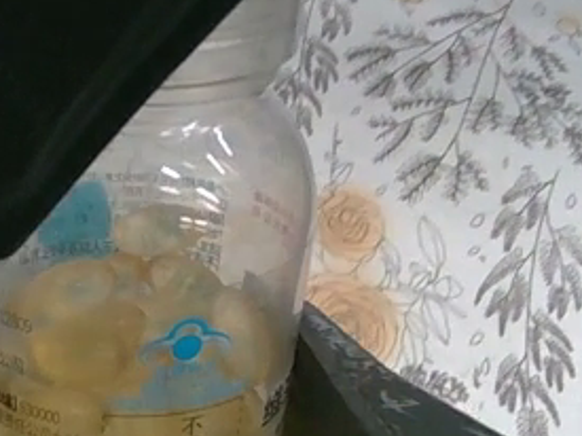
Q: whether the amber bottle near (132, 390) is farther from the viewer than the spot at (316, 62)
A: nope
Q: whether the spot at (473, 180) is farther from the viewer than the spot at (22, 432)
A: yep
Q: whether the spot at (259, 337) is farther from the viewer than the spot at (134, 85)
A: yep
